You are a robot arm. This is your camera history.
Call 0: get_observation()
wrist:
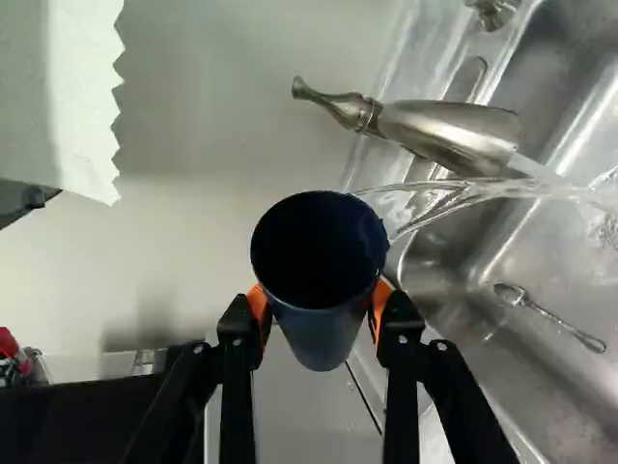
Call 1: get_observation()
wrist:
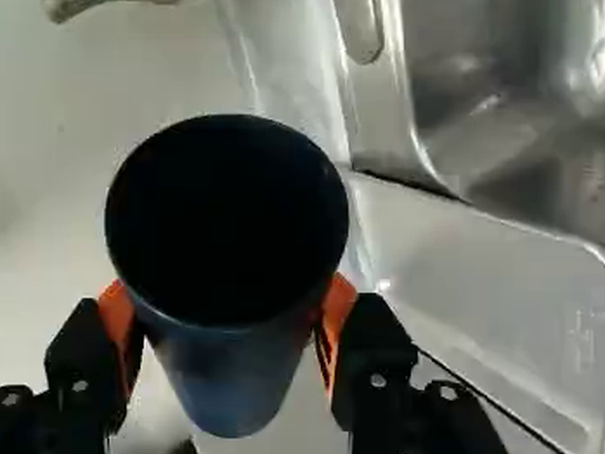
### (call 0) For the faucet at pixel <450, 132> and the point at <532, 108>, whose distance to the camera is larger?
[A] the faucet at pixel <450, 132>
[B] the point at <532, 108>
B

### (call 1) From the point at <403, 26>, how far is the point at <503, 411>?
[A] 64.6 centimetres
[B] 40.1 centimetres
B

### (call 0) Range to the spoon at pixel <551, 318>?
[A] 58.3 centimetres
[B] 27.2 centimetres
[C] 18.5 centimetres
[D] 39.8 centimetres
D

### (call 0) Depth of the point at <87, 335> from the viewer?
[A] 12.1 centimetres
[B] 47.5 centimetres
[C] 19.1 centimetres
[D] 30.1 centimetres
B

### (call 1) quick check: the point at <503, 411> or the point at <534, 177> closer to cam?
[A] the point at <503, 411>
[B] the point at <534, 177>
B

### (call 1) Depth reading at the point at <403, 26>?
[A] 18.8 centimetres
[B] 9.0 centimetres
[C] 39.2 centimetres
C

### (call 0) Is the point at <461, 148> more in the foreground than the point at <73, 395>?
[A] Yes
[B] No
A

